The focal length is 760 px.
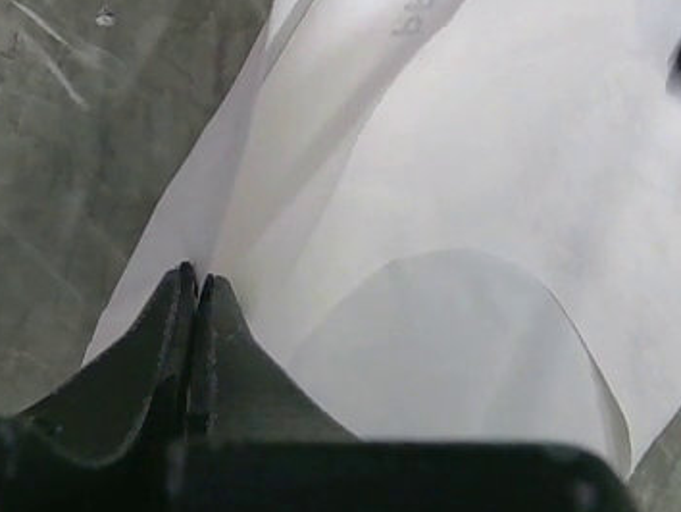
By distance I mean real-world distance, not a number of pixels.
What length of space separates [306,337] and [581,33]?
127 mm

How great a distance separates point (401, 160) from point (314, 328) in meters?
0.054

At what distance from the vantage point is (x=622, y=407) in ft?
0.875

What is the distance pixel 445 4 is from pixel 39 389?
0.468ft

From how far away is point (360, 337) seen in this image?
225 millimetres

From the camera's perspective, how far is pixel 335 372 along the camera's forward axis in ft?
0.731

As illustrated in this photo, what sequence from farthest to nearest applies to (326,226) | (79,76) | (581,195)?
1. (581,195)
2. (326,226)
3. (79,76)

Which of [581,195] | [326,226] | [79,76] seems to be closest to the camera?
[79,76]

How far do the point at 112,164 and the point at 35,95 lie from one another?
0.084 ft

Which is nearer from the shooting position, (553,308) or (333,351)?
(333,351)

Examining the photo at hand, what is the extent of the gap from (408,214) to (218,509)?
0.196m

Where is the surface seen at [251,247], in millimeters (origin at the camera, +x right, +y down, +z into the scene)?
(-23, -2, 192)

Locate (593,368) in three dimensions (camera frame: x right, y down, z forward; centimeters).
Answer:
(8.0, 3.6, 25.8)

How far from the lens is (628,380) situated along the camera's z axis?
10.41 inches

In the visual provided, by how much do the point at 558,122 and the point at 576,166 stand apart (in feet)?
0.047

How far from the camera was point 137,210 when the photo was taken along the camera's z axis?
0.191 metres

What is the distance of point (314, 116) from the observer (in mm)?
191

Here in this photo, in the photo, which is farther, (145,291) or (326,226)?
(326,226)

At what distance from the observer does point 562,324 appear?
249 millimetres

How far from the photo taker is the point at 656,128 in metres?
0.261

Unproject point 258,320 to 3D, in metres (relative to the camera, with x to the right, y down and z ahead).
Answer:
(-0.023, 0.018, 0.209)

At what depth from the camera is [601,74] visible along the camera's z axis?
0.245 metres

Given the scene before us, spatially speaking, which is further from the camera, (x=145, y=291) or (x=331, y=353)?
(x=331, y=353)
